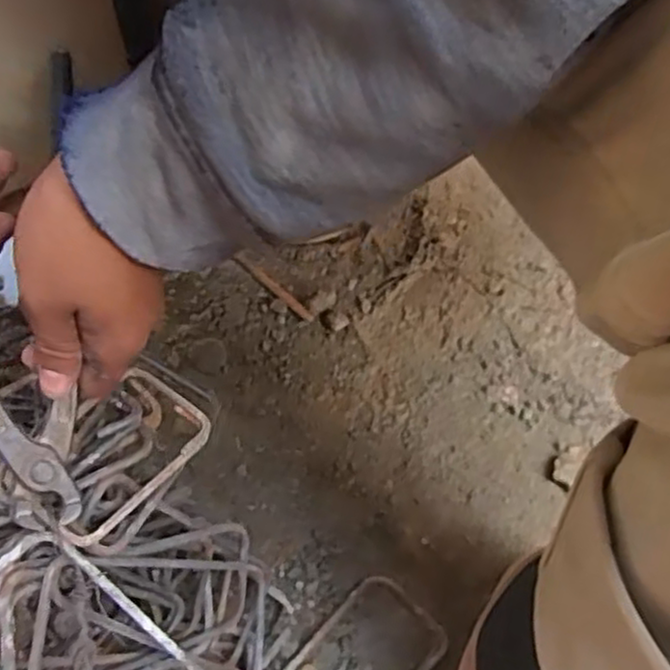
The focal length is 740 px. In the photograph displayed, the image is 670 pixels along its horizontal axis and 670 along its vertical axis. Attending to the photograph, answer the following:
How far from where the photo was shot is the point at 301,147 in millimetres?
246

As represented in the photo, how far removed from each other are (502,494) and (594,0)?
40.4 centimetres

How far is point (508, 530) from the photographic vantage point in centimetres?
51.5

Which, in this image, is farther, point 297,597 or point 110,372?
point 297,597

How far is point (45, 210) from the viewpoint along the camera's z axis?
298mm

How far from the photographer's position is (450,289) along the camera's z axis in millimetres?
625

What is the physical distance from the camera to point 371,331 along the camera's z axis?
607 millimetres

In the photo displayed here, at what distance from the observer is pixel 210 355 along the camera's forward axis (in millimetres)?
587

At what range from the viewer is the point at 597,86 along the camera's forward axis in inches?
8.64

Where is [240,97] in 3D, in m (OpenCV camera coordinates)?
(-0.031, -0.075, 0.248)

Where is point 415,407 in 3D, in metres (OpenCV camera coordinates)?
(0.061, 0.057, 0.569)

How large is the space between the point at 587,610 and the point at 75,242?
23.1 centimetres

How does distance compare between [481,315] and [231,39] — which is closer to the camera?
[231,39]

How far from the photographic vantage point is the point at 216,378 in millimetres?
578

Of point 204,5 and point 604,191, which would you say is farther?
point 204,5

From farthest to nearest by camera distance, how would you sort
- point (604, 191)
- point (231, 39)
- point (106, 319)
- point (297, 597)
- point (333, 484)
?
1. point (333, 484)
2. point (297, 597)
3. point (106, 319)
4. point (231, 39)
5. point (604, 191)

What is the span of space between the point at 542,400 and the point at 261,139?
38.5 centimetres

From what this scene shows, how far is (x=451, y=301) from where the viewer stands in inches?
24.41

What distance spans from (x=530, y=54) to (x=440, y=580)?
1.262 ft

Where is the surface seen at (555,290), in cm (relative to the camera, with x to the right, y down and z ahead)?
(18.1, -3.4, 62.4)

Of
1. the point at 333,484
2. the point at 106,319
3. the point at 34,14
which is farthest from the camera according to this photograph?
the point at 333,484

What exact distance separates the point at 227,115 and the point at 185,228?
5.4cm

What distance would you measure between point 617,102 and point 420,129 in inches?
2.04
